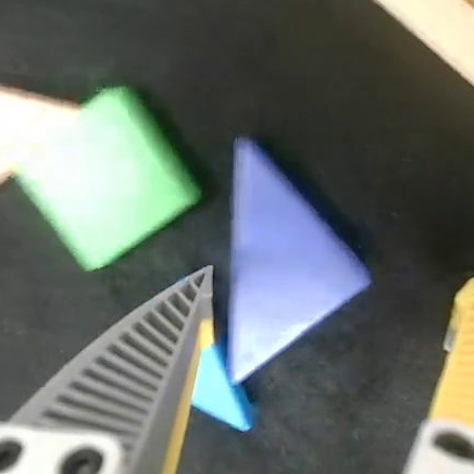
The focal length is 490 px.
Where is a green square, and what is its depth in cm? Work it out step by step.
Position in the image: (108, 174)
Edges: (71, 132), (148, 234)
Size in pixels = sqrt((148 - 71)**2 + (234 - 132)**2) = 128 px
Real size ~ 3.4 cm
Distance = focal length * real size / size in pixels = 490 * 3.4 / 128 = 13.0 cm
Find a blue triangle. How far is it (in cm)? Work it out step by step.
Position in the image: (221, 400)
Edges: (196, 407), (233, 385)
Size in pixels = sqrt((233 - 196)**2 + (407 - 385)**2) = 43 px
Real size ~ 1.3 cm
Distance = focal length * real size / size in pixels = 490 * 1.3 / 43 = 14.8 cm
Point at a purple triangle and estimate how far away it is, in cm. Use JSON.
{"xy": [282, 262], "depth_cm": 12.7}
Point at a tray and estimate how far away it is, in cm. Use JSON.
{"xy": [472, 54], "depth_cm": 11.3}
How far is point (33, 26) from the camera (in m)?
0.132
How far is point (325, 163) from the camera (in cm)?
12.6
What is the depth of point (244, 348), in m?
0.133
